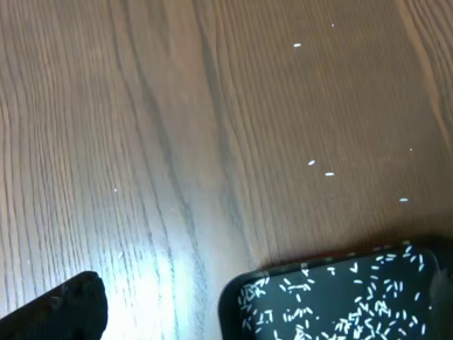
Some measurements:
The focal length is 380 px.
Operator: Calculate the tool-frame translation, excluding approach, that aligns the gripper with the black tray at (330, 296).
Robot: You'd move 5.4 centimetres to the right and 16.8 centimetres down.
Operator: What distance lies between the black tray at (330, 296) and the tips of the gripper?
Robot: Something like 23.6 centimetres.
